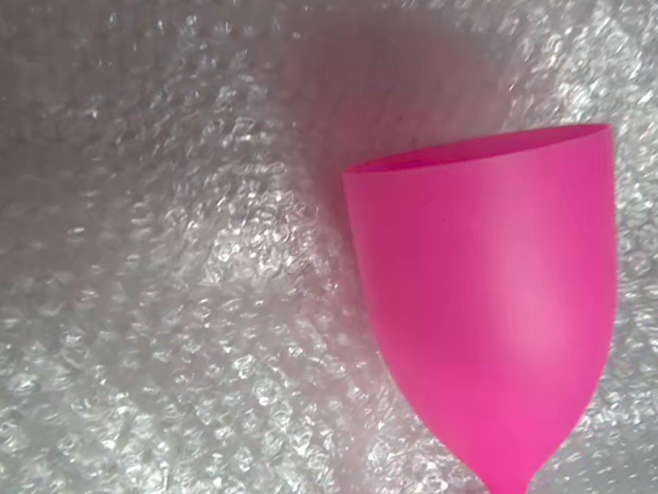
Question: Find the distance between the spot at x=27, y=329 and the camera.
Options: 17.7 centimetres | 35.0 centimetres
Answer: 17.7 centimetres

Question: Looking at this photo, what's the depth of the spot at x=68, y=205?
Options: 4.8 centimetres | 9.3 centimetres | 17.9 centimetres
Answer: 17.9 centimetres

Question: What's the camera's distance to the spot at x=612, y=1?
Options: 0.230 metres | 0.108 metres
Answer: 0.230 metres

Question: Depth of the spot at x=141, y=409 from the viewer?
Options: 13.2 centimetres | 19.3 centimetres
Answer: 19.3 centimetres

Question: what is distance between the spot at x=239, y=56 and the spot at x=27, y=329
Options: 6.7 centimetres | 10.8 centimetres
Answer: 10.8 centimetres

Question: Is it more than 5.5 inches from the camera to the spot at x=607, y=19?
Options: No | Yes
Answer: Yes

